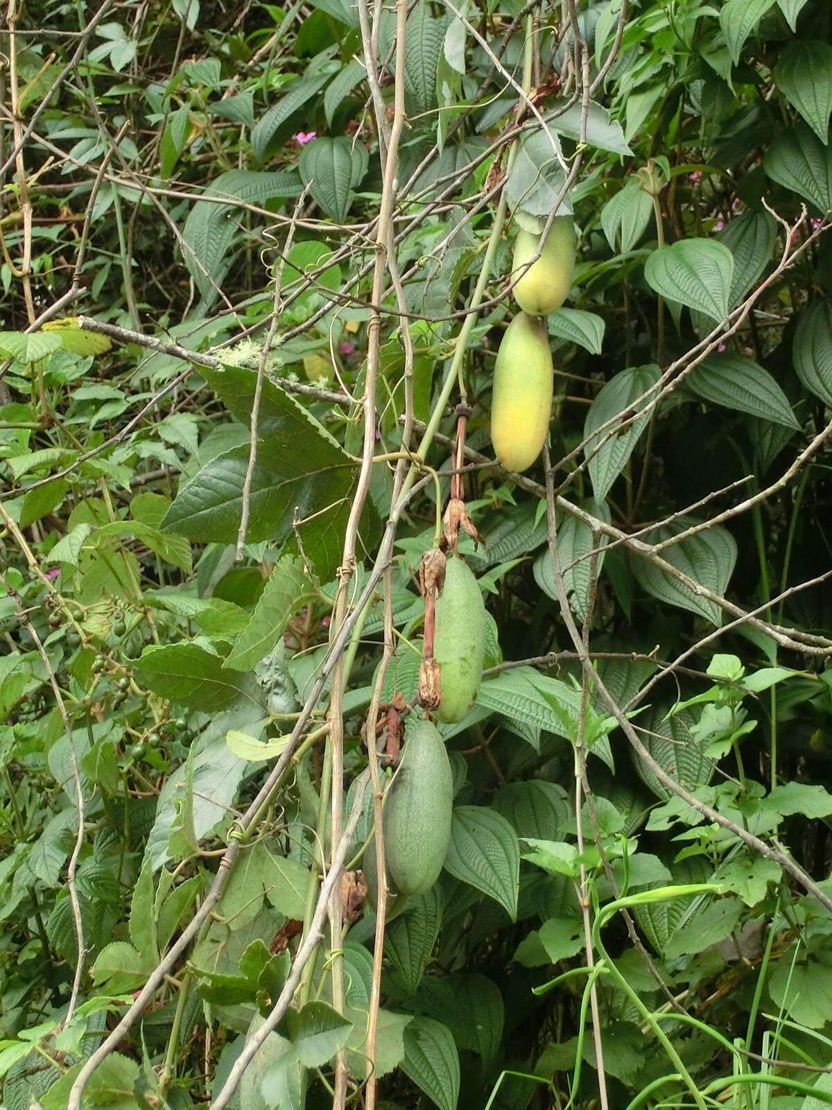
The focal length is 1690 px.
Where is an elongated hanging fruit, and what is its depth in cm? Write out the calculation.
Location: (419, 812)
Edge pixels: (410, 894), (428, 720)
Apparent size = sqrt((428 - 410)**2 + (894 - 720)**2) = 175 px
Physical size ~ 8.9 cm
Distance = focal length * physical size / apparent size = 1690 * 8.9 / 175 = 85.9 cm
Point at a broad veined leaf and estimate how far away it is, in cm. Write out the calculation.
Location: (275, 478)
Edge pixels: (204, 373), (371, 544)
Apparent size = sqrt((371 - 204)**2 + (544 - 373)**2) = 239 px
Physical size ~ 13.6 cm
Distance = focal length * physical size / apparent size = 1690 * 13.6 / 239 = 96.2 cm
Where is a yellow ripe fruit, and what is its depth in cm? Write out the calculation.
Location: (521, 393)
Edge pixels: (516, 472), (527, 315)
Apparent size = sqrt((527 - 516)**2 + (472 - 315)**2) = 157 px
Physical size ~ 9.2 cm
Distance = focal length * physical size / apparent size = 1690 * 9.2 / 157 = 99.0 cm
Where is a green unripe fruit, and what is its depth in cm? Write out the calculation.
Location: (458, 639)
Edge pixels: (456, 720), (460, 559)
Apparent size = sqrt((460 - 456)**2 + (720 - 559)**2) = 161 px
Physical size ~ 8.4 cm
Distance = focal length * physical size / apparent size = 1690 * 8.4 / 161 = 88.2 cm
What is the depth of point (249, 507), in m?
0.965
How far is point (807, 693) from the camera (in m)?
1.277
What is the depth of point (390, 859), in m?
0.862
